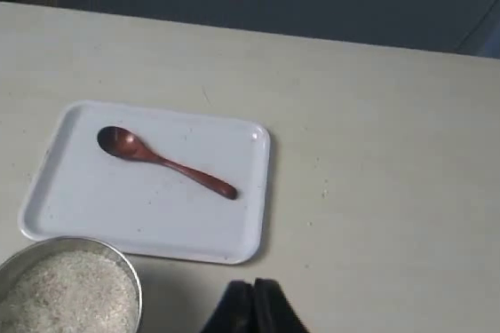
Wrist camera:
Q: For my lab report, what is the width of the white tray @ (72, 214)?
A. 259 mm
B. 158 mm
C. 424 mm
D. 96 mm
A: A.
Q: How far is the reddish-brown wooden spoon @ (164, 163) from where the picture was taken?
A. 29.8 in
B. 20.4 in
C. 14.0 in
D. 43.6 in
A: B.
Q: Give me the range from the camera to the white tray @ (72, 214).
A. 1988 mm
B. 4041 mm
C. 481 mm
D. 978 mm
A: C.
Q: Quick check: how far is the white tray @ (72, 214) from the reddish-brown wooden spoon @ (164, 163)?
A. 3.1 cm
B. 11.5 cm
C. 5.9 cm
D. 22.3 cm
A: B.
